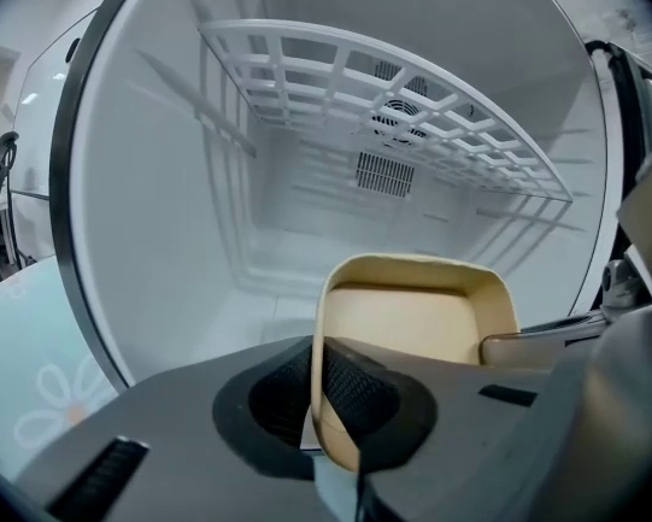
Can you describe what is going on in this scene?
A gripper with dark textured pads is holding a tan, tray-like container in front of an open white compartment that looks like a small fridge. Inside the compartment is a white grid shelf, and the rest of the space looks empty. A pale surface with a flower pattern shows at the lower left.
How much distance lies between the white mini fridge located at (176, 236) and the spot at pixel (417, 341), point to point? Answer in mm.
188 mm
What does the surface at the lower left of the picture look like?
It is a pale blue-green surface with a white flower design that has an orange center.
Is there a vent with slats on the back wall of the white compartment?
Yes, there is a slatted vent on the back wall.
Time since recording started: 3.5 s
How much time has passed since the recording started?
3.5 seconds have passed since the recording started.
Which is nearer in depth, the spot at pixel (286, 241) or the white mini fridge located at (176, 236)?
the white mini fridge located at (176, 236)
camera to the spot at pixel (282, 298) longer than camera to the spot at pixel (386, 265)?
yes
